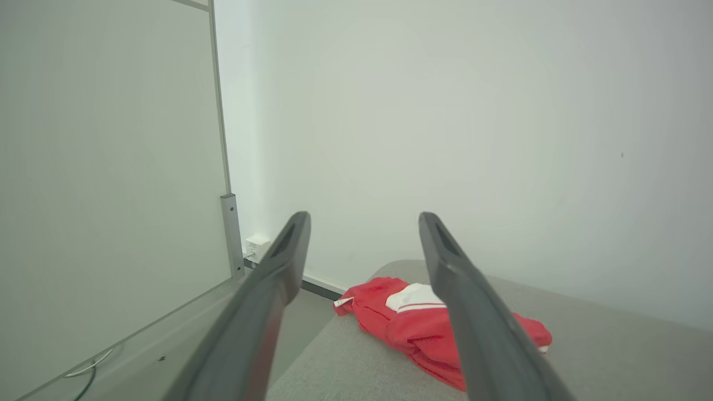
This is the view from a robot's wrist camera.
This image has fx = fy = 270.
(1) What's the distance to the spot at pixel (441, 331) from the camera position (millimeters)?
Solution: ~295 mm.
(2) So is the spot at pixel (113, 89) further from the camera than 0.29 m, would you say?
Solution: Yep.
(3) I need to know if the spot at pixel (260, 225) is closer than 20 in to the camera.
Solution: Nope.
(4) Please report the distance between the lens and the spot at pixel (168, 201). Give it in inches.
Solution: ~27.4 in.
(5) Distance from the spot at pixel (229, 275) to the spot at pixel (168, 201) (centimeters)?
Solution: ~33.4 cm.
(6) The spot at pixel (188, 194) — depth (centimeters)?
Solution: ~74.2 cm.
